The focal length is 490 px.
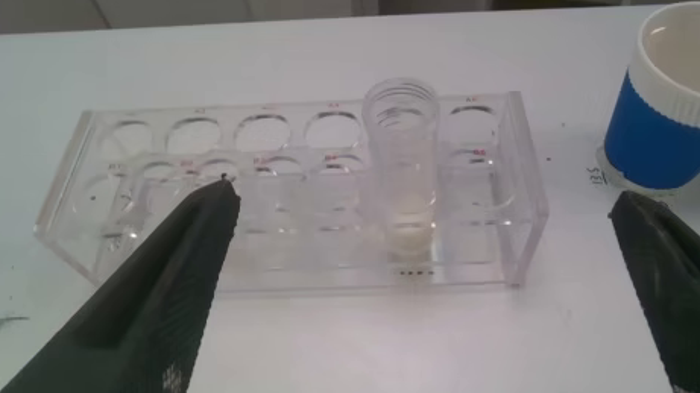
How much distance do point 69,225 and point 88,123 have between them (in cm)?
6.1

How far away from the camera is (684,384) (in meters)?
0.09

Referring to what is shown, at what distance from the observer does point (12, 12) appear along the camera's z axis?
4.070 feet

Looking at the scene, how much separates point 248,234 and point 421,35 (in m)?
0.24

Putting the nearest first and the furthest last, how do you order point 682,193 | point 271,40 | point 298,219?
1. point 298,219
2. point 682,193
3. point 271,40

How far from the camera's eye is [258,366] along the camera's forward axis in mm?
260

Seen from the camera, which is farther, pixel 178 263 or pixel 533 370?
pixel 533 370

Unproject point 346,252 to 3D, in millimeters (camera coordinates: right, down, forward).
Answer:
(-1, 29, 253)

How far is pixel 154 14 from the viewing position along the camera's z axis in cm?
135.1

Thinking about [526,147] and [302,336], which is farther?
[302,336]

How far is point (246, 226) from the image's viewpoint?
0.776 ft

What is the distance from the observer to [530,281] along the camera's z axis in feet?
0.89

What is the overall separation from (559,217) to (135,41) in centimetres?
35.8

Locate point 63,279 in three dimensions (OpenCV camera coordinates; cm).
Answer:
(-17.1, 5.0, 30.2)

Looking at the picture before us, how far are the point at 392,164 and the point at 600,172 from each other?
174 millimetres

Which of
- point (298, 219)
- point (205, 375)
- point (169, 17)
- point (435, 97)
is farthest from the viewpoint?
point (169, 17)

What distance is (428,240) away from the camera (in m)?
0.26

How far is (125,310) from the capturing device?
8.6 cm

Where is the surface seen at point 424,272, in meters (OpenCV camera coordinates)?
(0.043, 0.044, 0.279)

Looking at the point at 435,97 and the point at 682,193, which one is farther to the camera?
the point at 682,193

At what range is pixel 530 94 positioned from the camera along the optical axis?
35.6cm

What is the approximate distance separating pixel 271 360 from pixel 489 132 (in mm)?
165

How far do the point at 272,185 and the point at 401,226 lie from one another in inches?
2.60
